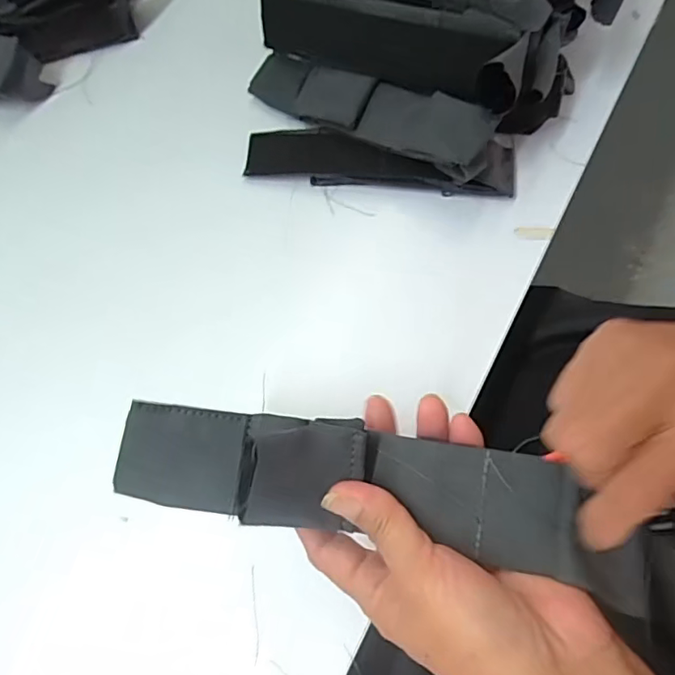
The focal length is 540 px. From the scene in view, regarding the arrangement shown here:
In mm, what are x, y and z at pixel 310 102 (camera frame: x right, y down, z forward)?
(-20, -178, 409)

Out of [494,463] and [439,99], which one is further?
[439,99]

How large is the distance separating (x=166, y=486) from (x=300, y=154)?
277mm

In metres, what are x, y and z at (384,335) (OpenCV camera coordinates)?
(0.035, -0.002, 0.411)

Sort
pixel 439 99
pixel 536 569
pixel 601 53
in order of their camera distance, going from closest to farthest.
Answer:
1. pixel 536 569
2. pixel 439 99
3. pixel 601 53

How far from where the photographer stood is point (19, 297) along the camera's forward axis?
471mm

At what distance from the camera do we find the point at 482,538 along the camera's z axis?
0.712 feet

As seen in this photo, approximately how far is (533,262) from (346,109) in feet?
0.576

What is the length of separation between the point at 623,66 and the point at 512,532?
1.363ft

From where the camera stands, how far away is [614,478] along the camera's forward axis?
185mm

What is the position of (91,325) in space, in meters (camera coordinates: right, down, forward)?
(-0.222, -0.011, 0.490)

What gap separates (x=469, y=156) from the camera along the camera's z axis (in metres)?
0.349

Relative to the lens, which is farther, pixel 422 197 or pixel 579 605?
pixel 422 197

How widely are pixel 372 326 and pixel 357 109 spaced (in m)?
0.159

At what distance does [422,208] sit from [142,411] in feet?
0.827

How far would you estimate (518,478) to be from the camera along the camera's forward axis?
0.725ft

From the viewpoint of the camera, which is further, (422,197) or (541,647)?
(422,197)

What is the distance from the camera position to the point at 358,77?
398 millimetres

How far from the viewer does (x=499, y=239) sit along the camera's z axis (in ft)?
1.281

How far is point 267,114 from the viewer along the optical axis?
44.4cm

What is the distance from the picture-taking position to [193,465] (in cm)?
24.3

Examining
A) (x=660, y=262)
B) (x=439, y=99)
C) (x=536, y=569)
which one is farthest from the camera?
(x=660, y=262)

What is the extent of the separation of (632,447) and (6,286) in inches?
19.16
